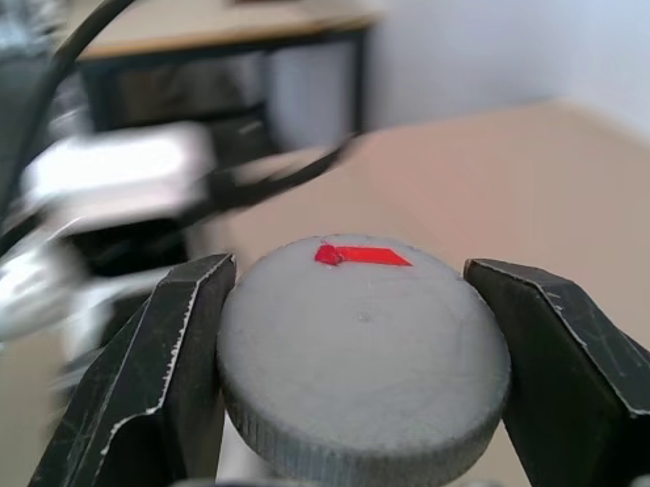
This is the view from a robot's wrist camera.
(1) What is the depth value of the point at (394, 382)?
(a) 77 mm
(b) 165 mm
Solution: (a) 77 mm
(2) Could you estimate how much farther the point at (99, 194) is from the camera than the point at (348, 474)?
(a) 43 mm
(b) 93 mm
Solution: (b) 93 mm
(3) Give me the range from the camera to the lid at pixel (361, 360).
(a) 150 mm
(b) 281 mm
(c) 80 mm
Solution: (c) 80 mm
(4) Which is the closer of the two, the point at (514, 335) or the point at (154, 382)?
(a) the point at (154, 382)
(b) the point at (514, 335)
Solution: (a) the point at (154, 382)
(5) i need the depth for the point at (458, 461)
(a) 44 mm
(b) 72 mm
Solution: (b) 72 mm
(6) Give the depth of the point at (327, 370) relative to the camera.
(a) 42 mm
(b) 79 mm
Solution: (b) 79 mm
